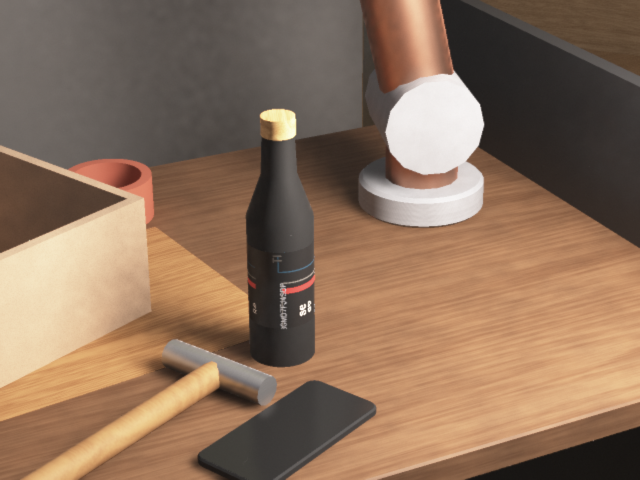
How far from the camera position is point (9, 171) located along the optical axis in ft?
4.864

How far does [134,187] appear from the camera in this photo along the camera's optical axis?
5.180 ft

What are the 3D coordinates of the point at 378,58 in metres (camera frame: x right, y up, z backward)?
(0.062, 0.192, -1.554)

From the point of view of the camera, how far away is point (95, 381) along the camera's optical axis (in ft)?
4.290

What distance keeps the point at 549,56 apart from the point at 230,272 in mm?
436

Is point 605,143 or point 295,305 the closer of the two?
point 295,305

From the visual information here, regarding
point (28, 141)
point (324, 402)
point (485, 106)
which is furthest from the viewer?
point (28, 141)

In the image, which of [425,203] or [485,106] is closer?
[425,203]

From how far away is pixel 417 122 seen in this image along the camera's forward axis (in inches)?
60.92

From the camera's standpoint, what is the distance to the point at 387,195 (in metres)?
1.590

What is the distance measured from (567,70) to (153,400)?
63.6cm

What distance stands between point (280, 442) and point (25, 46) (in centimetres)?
84.3

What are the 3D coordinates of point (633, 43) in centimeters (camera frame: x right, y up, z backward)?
(102.0, 63.9, -478.6)

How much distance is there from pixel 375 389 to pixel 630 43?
370.9 cm

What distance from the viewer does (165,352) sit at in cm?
131.2

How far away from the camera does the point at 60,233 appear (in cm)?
130.5

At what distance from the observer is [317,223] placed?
160.7 centimetres
